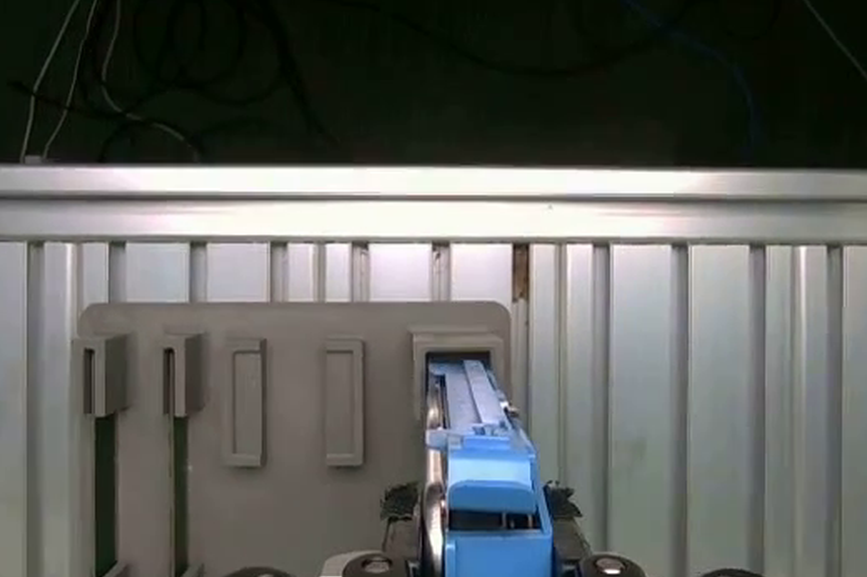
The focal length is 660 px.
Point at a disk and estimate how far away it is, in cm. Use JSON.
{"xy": [494, 551], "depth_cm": 12.6}
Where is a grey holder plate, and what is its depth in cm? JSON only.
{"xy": [292, 339], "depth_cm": 31.5}
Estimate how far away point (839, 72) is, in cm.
117.4
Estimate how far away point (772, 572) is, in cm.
33.0
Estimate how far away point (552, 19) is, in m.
1.161
